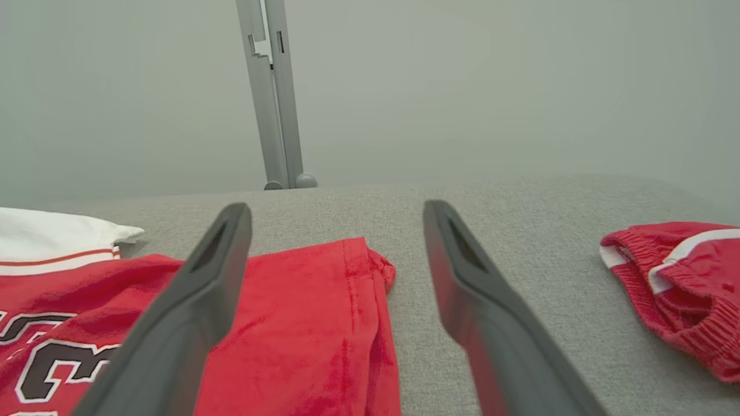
depth of the jersey at column 304, row 357
Use cm. Format: JSON
Answer:
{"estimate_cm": 25.7}
depth of the surface at column 592, row 31
Use cm. Format: JSON
Answer:
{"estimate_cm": 71.2}
depth of the surface at column 565, row 6
Use cm. Format: JSON
Answer:
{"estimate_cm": 69.1}
depth of the surface at column 413, row 246
Use cm. Format: JSON
Answer:
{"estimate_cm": 37.7}
depth of the surface at column 42, row 106
Use cm. Format: JSON
Answer:
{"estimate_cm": 71.8}
depth of the surface at column 663, row 84
Use cm. Format: JSON
Answer:
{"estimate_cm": 75.6}
Please report the distance between the lens and the surface at column 697, row 201. Use cm. Format: JSON
Answer:
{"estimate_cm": 47.0}
